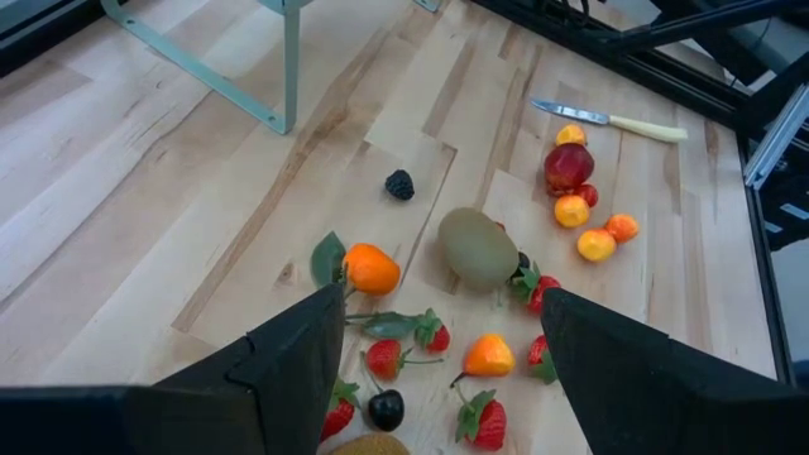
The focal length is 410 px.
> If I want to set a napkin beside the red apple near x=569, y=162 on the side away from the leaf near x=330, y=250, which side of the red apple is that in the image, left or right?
right
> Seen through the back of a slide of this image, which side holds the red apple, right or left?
left
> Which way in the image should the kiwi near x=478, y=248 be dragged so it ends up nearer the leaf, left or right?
left
